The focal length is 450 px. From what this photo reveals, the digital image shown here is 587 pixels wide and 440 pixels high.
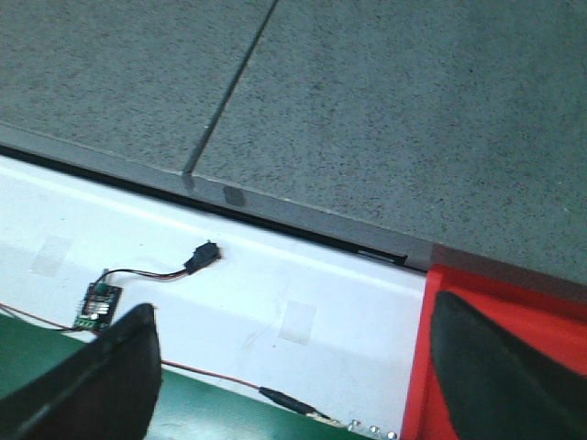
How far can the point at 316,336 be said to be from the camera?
44.7cm

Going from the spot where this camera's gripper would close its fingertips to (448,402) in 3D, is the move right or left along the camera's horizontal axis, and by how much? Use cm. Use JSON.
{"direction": "right", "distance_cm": 3.5}

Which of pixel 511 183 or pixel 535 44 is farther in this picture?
pixel 535 44

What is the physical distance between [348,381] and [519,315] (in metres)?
0.185

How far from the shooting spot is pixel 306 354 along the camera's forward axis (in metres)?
0.439

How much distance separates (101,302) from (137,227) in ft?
0.299

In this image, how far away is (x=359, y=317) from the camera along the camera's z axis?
0.456m

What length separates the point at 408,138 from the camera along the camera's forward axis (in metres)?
0.448

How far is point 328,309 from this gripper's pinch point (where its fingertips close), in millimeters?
352

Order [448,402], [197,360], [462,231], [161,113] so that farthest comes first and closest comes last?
[161,113] → [197,360] → [462,231] → [448,402]

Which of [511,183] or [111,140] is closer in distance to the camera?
[511,183]

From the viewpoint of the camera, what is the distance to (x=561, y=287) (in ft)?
1.265

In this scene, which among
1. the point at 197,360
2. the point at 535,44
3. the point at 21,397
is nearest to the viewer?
the point at 21,397

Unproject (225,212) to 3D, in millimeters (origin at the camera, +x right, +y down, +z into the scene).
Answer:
(-82, 2, 517)

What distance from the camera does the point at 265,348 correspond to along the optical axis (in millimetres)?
442

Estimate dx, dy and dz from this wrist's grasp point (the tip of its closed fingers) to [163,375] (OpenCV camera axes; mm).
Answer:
(-107, 101, 246)

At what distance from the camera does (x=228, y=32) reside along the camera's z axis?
20.74 inches

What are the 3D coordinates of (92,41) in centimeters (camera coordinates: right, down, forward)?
(-23.5, -19.5, 52.2)

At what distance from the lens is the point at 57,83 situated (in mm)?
491

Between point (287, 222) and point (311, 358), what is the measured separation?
0.136 meters

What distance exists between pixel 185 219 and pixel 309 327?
187mm

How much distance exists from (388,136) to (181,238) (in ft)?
0.822

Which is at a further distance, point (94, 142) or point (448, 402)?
point (94, 142)

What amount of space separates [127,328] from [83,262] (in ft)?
1.433

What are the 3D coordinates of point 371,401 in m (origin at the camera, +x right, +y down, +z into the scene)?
(0.069, 0.175, 0.416)

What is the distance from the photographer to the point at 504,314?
0.453m

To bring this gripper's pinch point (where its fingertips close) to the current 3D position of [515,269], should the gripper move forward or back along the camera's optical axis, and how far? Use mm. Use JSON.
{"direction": "forward", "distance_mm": 267}
